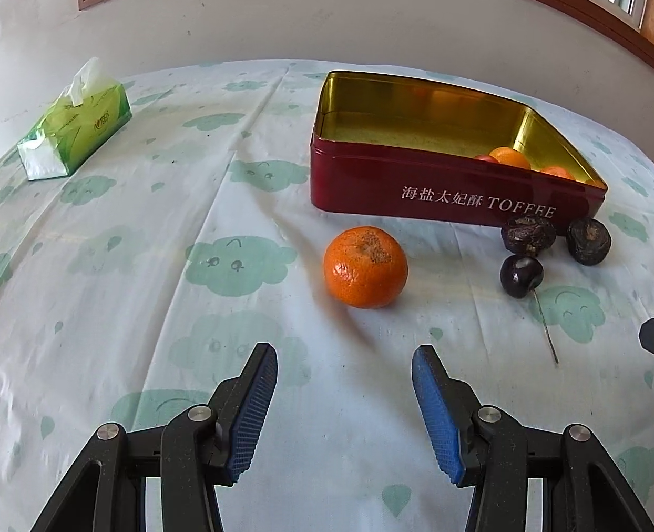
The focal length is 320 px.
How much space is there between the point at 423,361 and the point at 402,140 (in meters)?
0.250

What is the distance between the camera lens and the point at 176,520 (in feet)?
0.137

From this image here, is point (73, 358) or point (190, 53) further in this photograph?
point (190, 53)

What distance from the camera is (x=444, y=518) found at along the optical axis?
0.312ft

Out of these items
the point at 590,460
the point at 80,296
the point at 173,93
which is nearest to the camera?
the point at 590,460

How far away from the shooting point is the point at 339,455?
0.116 meters

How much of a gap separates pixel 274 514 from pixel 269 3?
2.473ft

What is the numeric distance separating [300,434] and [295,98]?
368mm

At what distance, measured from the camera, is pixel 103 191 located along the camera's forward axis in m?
0.231

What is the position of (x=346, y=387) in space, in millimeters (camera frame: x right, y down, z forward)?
(8, 54, 137)

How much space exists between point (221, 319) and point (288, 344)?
0.125ft

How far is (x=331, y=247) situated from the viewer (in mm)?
158

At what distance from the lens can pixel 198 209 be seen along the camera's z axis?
214 millimetres

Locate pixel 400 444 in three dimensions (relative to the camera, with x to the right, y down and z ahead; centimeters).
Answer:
(3.0, 7.5, 11.9)

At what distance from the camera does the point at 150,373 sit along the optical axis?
13.5cm

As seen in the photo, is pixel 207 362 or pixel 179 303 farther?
pixel 179 303

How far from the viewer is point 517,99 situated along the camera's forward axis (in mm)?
444
